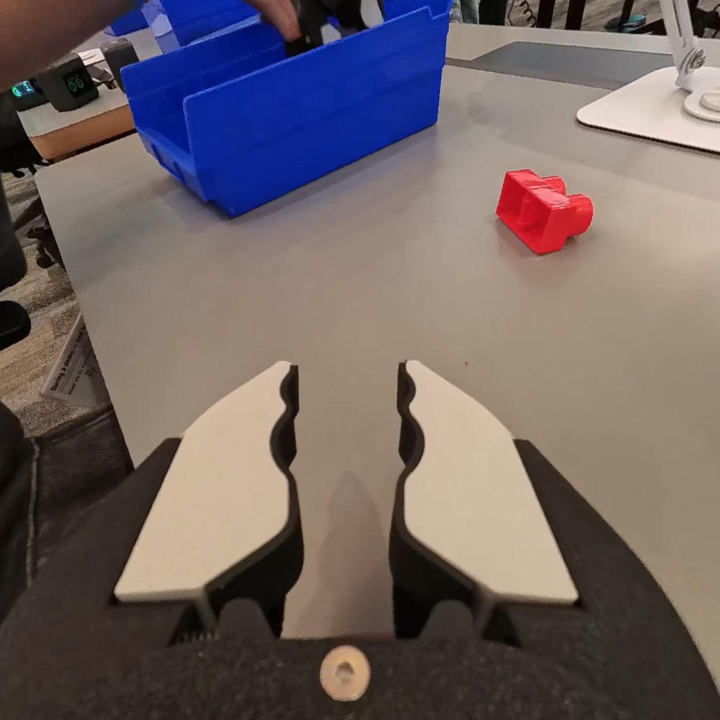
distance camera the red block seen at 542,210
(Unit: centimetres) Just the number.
28
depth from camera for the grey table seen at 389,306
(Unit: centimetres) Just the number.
28
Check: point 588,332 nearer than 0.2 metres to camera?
no
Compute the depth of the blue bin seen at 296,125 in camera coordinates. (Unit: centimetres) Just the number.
39
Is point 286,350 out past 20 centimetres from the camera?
yes
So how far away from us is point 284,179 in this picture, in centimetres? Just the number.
41
